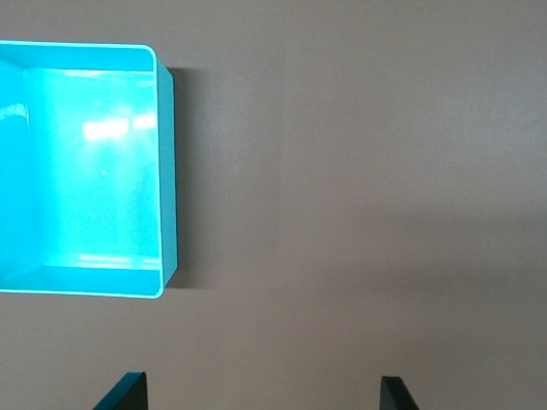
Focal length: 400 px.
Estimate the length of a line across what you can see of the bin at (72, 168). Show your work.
Real span: about 32.0 cm
Edge pixels: (65, 43), (71, 293)
Apparent span = sqrt((71 - 65)^2 + (293 - 43)^2) = 250 px
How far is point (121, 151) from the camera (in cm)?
59.1
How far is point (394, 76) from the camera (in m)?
0.57
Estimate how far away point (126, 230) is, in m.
0.62
